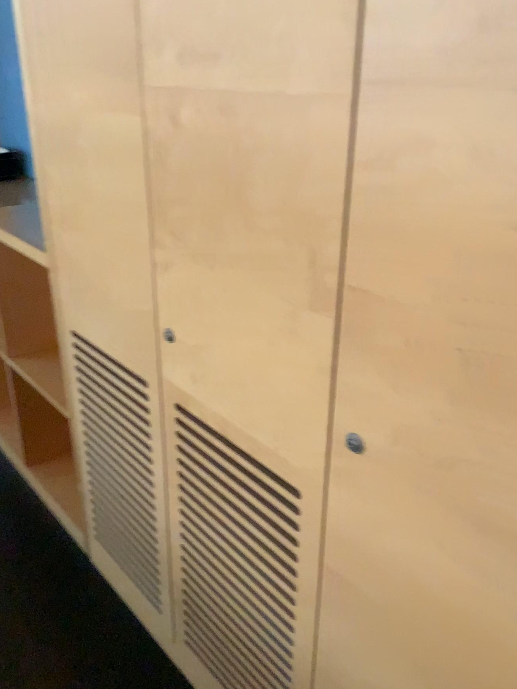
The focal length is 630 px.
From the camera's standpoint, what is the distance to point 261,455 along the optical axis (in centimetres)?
114

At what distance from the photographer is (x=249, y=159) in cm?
98

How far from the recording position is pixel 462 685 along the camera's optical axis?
0.91 metres

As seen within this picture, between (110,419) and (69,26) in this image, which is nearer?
(69,26)

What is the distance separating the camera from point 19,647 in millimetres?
1824

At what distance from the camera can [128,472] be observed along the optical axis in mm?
1763

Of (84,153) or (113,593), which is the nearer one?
(84,153)

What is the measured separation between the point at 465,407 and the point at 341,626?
55 cm

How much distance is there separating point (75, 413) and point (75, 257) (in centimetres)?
54

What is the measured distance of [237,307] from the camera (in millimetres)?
1106

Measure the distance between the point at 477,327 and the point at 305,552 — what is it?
2.02ft

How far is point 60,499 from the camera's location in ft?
7.83

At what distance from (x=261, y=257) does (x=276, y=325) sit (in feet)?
0.37

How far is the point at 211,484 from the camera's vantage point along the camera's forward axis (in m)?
1.39

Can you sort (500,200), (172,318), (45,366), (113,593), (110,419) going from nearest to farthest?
(500,200)
(172,318)
(110,419)
(113,593)
(45,366)

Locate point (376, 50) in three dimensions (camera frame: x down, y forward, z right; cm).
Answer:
(-34, 74, 14)

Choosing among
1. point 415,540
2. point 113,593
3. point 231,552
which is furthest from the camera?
point 113,593

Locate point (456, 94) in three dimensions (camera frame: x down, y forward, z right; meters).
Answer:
(-0.27, 0.69, 0.22)

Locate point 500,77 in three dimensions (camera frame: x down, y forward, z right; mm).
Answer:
(-274, 647, 248)

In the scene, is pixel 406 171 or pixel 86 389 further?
pixel 86 389

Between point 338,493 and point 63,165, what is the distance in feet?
3.55

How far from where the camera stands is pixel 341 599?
1095 mm

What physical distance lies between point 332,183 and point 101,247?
804mm
